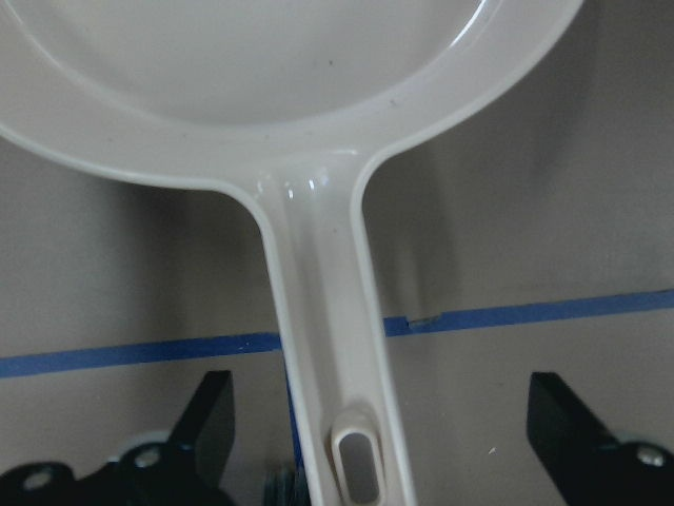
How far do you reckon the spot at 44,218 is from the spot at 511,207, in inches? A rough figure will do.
8 inches

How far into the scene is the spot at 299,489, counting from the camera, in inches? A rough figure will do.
9 inches

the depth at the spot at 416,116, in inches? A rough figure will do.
8 inches

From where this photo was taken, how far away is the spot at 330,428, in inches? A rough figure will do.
7 inches

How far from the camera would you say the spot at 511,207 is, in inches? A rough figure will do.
8 inches

